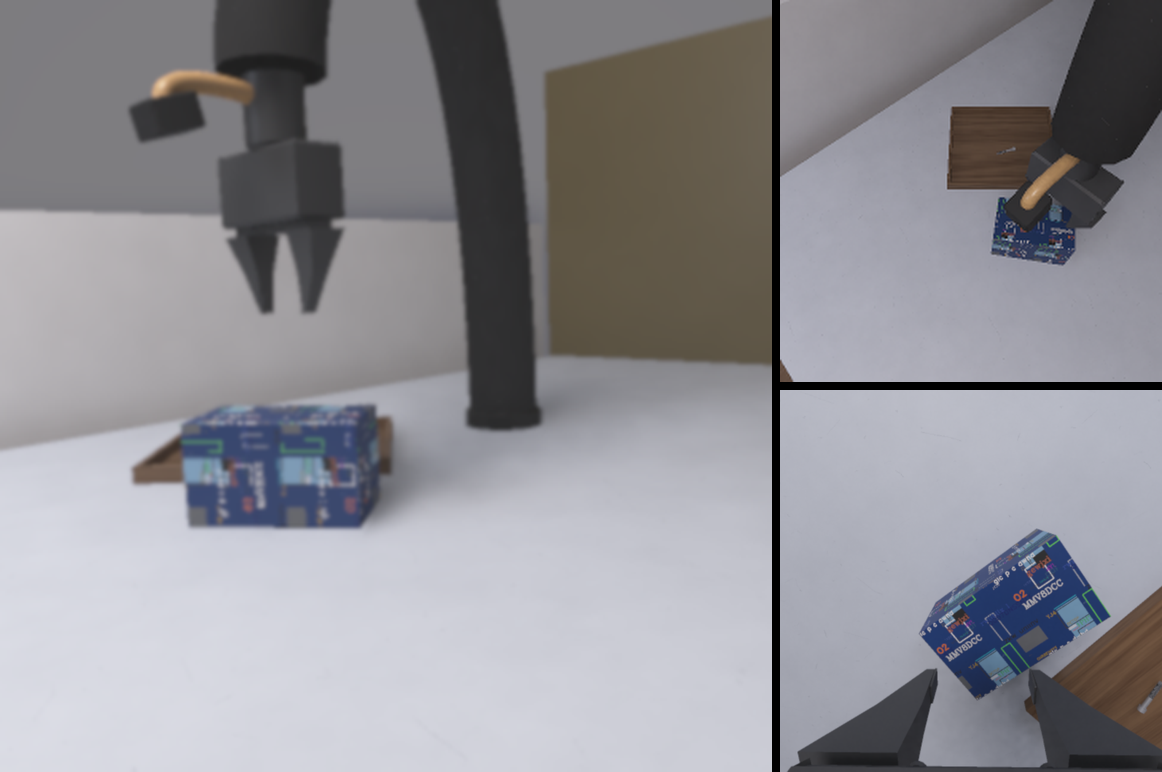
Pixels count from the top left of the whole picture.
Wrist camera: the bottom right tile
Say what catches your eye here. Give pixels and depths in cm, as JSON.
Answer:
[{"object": "box", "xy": [1012, 613], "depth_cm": 20.5}, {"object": "bolt", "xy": [1150, 697], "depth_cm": 29.6}]

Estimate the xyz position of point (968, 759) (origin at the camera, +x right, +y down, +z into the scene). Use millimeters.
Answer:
(-3, 233, 344)

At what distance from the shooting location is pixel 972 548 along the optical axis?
27.3 cm

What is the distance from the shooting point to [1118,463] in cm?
24.5

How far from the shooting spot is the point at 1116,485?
250 millimetres

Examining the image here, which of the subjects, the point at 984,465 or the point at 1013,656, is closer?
the point at 1013,656

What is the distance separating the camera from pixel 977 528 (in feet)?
0.877

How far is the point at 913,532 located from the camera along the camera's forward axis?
272 millimetres

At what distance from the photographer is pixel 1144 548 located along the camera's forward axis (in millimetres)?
264

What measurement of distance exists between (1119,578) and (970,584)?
0.160 meters

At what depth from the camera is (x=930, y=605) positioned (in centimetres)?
29.1

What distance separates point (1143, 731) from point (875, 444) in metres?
0.440

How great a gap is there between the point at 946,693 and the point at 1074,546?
0.738ft

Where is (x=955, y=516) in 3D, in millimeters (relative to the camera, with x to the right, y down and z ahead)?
(-15, -65, 266)

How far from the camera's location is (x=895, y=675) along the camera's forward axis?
0.316 meters

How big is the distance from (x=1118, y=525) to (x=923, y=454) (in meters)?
0.203

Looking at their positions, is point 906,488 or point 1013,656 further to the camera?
point 906,488
